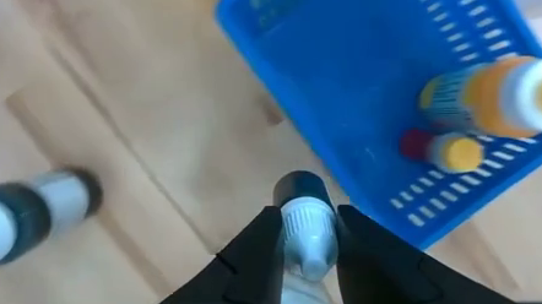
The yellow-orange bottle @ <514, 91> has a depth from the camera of 5.9 inches.
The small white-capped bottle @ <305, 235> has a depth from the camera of 3.8 inches.
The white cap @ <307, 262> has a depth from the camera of 3.7 inches.
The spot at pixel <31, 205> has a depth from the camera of 7.0 inches.
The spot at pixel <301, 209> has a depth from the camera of 4.0 inches.
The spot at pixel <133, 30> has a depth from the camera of 9.4 inches.
